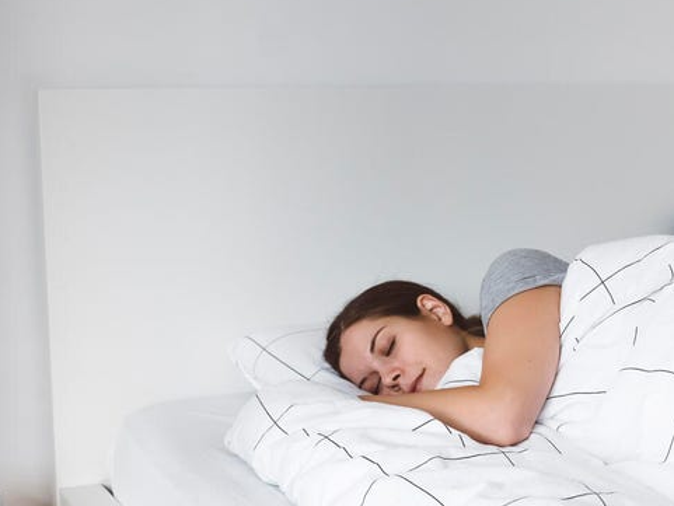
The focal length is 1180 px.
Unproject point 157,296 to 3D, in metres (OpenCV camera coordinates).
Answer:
(-0.32, 0.08, 2.07)

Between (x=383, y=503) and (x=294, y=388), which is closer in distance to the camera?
(x=383, y=503)

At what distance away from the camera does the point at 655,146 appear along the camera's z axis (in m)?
2.50

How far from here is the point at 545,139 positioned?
239cm

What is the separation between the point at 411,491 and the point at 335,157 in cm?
98

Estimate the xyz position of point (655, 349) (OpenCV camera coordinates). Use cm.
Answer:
(41, 12, 153)

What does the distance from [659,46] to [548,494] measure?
1543 millimetres

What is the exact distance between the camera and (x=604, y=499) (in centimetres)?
129

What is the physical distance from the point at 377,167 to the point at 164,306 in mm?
481

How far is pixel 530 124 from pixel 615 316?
2.67ft

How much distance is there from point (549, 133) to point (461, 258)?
0.31m

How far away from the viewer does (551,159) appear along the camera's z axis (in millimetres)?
2393

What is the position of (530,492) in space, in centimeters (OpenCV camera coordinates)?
(21, 26, 129)

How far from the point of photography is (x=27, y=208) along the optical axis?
6.68 ft

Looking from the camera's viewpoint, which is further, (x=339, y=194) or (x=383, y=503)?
(x=339, y=194)

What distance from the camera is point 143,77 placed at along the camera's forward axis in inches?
82.8

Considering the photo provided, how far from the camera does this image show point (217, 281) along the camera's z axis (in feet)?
6.93

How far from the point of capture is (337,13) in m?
2.25

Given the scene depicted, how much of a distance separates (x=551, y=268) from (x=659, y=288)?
23 centimetres

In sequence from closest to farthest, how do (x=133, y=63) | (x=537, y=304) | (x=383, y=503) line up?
1. (x=383, y=503)
2. (x=537, y=304)
3. (x=133, y=63)

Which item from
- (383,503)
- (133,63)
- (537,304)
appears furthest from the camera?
(133,63)

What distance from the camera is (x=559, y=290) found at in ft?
5.82
